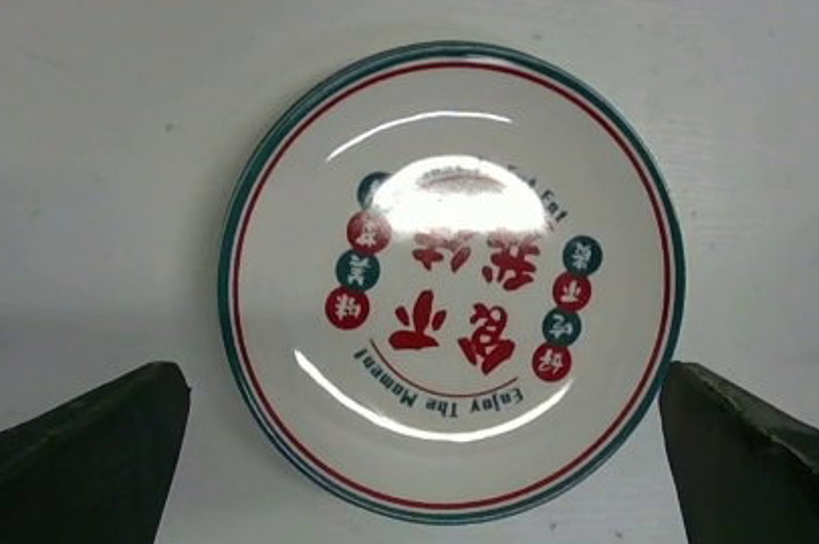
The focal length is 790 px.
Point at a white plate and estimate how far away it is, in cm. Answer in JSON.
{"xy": [454, 281], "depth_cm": 30.9}
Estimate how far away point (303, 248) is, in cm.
29.5
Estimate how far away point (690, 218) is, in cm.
33.6
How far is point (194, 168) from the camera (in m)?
0.287
